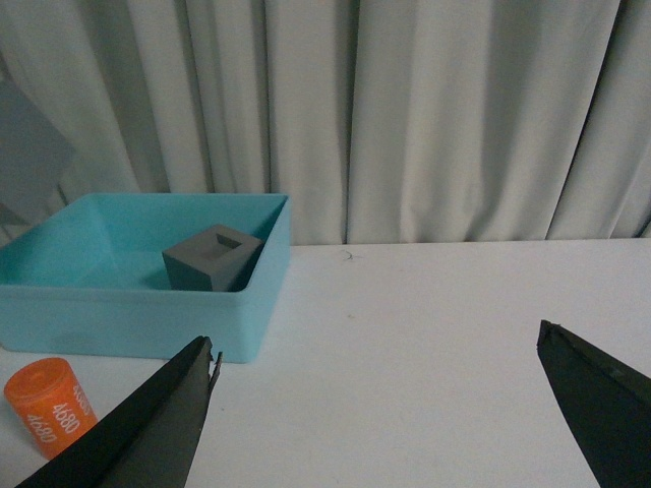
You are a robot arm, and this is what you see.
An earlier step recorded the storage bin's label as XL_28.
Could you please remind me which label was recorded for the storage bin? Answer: XL_28
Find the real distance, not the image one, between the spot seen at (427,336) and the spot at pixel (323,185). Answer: About 26.8 centimeters
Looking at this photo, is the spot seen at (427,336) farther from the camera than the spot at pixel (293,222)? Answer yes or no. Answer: No
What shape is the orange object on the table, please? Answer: The orange object is shaped like a cylinder.
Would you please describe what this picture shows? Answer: A white tabletop in front of a curtain holds a blue open-topped bin with a grey block inside and an orange cylindrical object nearby, with dark gripper fingers at the edges.
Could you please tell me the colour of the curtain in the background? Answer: Light grey
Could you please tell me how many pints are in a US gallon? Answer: There are eight US pints in a US gallon.
